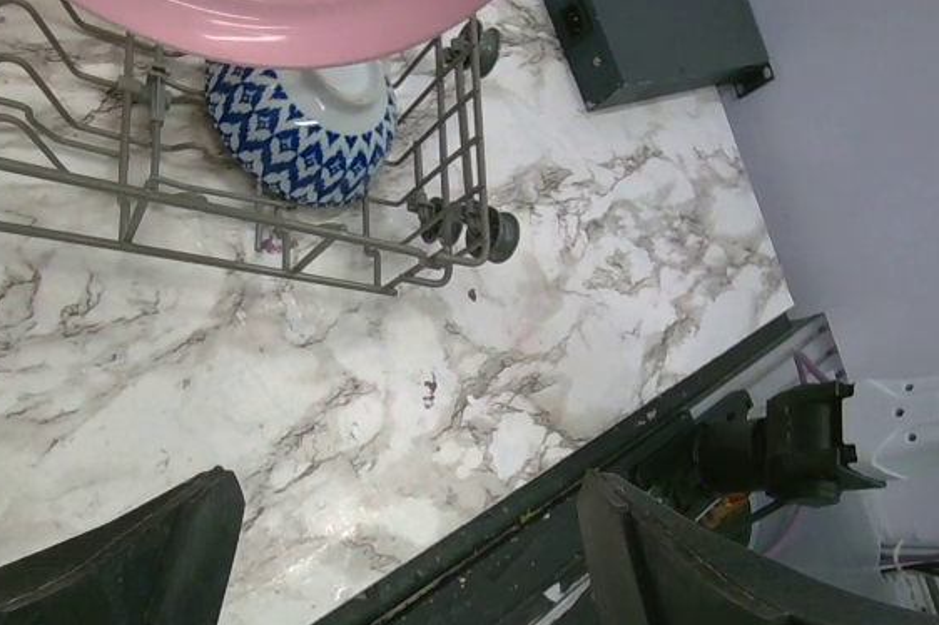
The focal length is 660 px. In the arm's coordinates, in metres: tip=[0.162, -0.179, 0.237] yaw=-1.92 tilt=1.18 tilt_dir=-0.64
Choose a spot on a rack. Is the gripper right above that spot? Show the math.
Rack: pixel (426, 221)
Spot straight below the gripper: (173, 522)
Offset right in the image ≈ 0.122 m
Offset up in the image ≈ 0.182 m
Image right, in the arm's axes = (cos(yaw), sin(yaw)) = (cos(-1.92), sin(-1.92)) = (-0.342, -0.940)
Image up, in the arm's axes = (-sin(yaw), cos(yaw)) = (0.940, -0.342)
Move = offset right * image right + offset up * image up = 0.122 * (-0.342, -0.940) + 0.182 * (0.940, -0.342) = (0.129, -0.177) m
Target = tip + move = (0.162, -0.179) + (0.129, -0.177) = (0.291, -0.356) m
Length of the move = sqrt(0.129^2 + (-0.177)^2) = 0.219 m
Lined up (within 0.02 m)? 0.219 >= 0.02, so no
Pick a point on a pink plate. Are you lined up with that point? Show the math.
Pink plate: pixel (256, 30)
Spot straight below the gripper: (173, 522)
Offset right in the image ≈ -0.016 m (measured in the arm's xy plane; from this camera angle, the point appears right of the landing spot)
Offset up in the image ≈ 0.179 m
Image right, in the arm's axes = (cos(yaw), sin(yaw)) = (cos(-1.92), sin(-1.92)) = (-0.342, -0.940)
Image up, in the arm's axes = (-sin(yaw), cos(yaw)) = (0.940, -0.342)
Move = offset right * image right + offset up * image up = -0.016 * (-0.342, -0.940) + 0.179 * (0.940, -0.342) = (0.174, -0.046) m
Target = tip + move = (0.162, -0.179) + (0.174, -0.046) = (0.336, -0.225) m
Length of the move = sqrt(0.174^2 + (-0.046)^2) = 0.180 m
Lined up (within 0.02 m)? 0.180 >= 0.02, so no
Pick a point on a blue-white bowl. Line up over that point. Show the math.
Blue-white bowl: pixel (311, 131)
Spot straight below the gripper: (173, 522)
Offset right in the image ≈ 0.040 m
Offset up in the image ≈ 0.205 m
Image right, in the arm's axes = (cos(yaw), sin(yaw)) = (cos(-1.92), sin(-1.92)) = (-0.342, -0.940)
Image up, in the arm's axes = (-sin(yaw), cos(yaw)) = (0.940, -0.342)
Move = offset right * image right + offset up * image up = 0.040 * (-0.342, -0.940) + 0.205 * (0.940, -0.342) = (0.179, -0.108) m
Target = tip + move = (0.162, -0.179) + (0.179, -0.108) = (0.341, -0.287) m
Length of the move = sqrt(0.179^2 + (-0.108)^2) = 0.209 m
Lined up before the move (within 0.02 m)? 0.209 >= 0.02, so no
